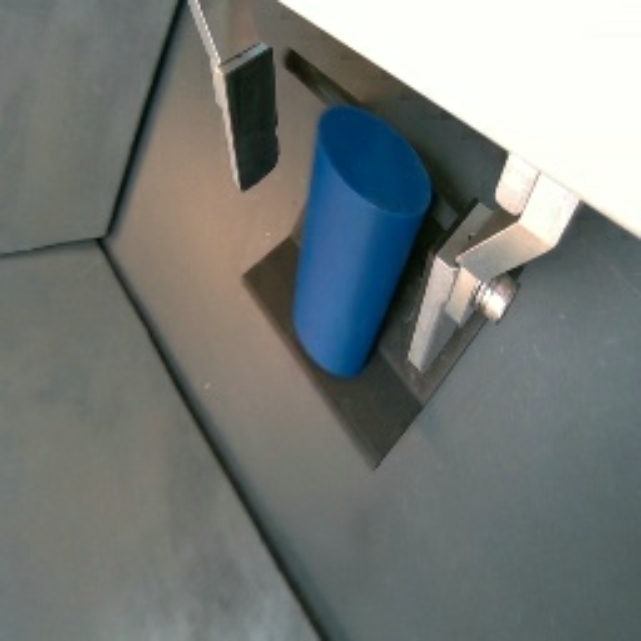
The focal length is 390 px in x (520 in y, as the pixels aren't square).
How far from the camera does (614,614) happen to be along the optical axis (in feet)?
0.622

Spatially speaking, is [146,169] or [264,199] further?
[146,169]

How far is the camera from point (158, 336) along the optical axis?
35.6 cm

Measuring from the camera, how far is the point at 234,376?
31.1 cm

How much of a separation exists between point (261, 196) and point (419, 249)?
12.1cm

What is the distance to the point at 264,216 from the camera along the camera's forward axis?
0.282 meters

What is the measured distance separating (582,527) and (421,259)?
0.129 m

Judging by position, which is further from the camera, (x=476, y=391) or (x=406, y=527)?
(x=406, y=527)

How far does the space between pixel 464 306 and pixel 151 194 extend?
0.311m

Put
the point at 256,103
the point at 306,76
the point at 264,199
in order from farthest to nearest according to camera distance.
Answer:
the point at 264,199
the point at 306,76
the point at 256,103

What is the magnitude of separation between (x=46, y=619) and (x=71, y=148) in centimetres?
28.2

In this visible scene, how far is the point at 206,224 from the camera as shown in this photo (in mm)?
312

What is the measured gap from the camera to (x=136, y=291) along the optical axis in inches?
14.49

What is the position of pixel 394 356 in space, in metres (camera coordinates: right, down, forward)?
(0.048, 0.016, 0.232)

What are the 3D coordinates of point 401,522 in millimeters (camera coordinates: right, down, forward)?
(56, 95, 245)

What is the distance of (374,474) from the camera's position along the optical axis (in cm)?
25.2

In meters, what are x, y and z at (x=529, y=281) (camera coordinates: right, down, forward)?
(0.110, -0.015, 0.198)

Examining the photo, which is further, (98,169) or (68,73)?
(98,169)

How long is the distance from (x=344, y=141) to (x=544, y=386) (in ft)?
0.455

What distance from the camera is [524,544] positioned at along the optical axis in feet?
0.683

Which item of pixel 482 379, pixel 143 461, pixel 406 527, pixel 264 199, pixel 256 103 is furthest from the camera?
pixel 143 461

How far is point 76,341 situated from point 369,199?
0.316m

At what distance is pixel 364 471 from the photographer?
0.256m
